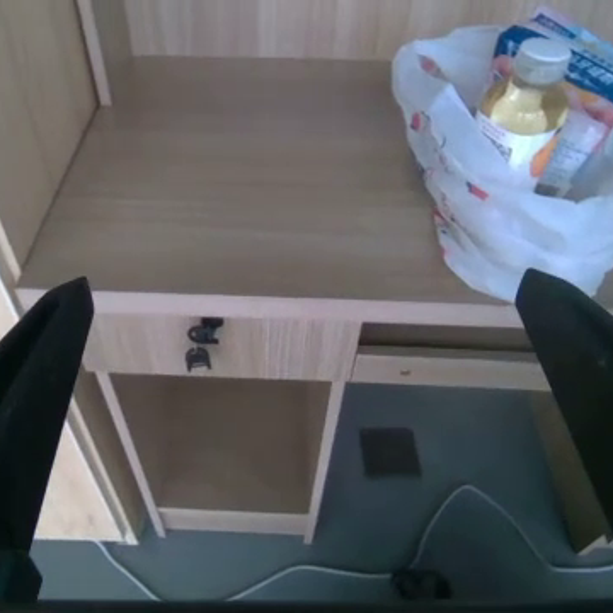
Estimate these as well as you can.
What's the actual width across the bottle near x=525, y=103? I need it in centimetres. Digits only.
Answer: 6.5
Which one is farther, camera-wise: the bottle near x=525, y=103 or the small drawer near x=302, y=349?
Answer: small drawer
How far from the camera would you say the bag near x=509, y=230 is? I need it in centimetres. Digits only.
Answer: 46.0
